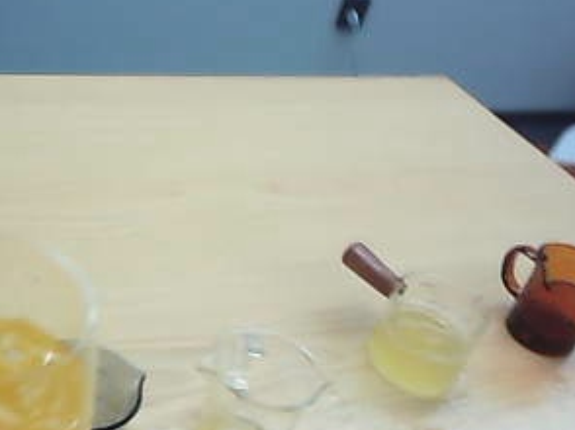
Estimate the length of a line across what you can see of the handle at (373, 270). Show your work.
Real span ~ 4.5 cm
Edge pixels: (346, 248), (398, 290)
Apparent span = sqrt((398 - 346)**2 + (290 - 248)**2) = 67 px
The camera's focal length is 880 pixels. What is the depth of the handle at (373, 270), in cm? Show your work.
Depth = focal length * real span / apparent span = 880 * 4.5 / 67 = 59.1 cm
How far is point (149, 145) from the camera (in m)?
0.738
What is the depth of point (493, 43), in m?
2.639
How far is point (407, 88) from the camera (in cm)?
96.2
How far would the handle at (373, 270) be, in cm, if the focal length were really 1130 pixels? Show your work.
Depth = focal length * real span / apparent span = 1130 * 4.5 / 67 = 75.9 cm
